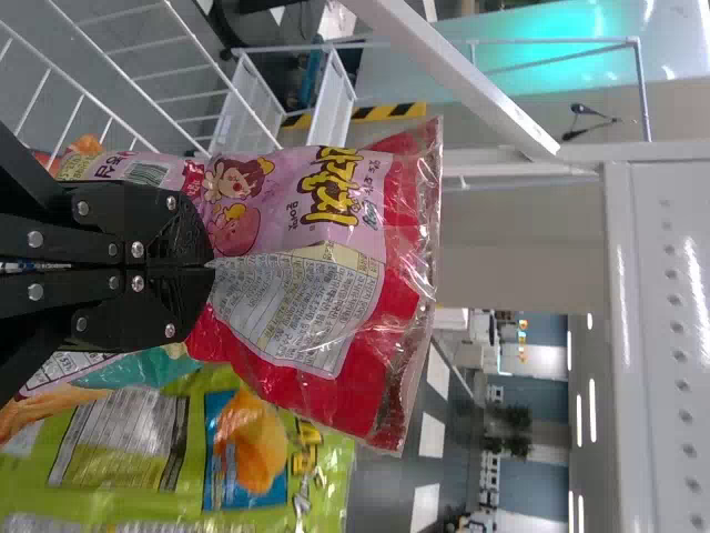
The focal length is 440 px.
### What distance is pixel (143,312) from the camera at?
Pixel (143,312) sits about 132 millimeters away.

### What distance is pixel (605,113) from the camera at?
Pixel (605,113) sits about 1537 millimeters away.

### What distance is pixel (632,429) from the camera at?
Pixel (632,429) sits about 230 millimeters away.

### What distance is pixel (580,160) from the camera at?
Pixel (580,160) sits about 297 millimeters away.

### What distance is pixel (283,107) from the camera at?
Pixel (283,107) sits about 2311 millimeters away.

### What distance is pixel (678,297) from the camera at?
Pixel (678,297) sits about 247 millimeters away.

